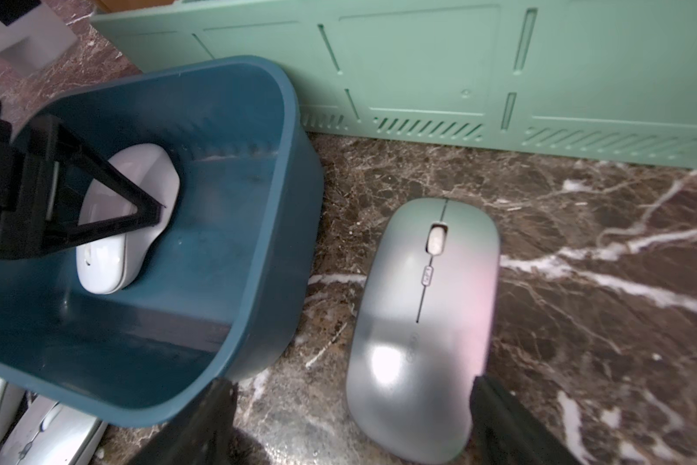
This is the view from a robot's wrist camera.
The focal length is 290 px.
**Question:** What's the depth to the silver-grey mouse at x=48, y=449?
A) 260 mm
B) 400 mm
C) 169 mm
**Answer:** C

**Question:** Lining up with the silver-grey mouse at x=48, y=449 — what's the left/right and up/down move for the gripper?
A) left by 176 mm, then down by 95 mm
B) right by 176 mm, then down by 95 mm
C) right by 176 mm, then up by 95 mm
D) left by 176 mm, then up by 95 mm
**Answer:** A

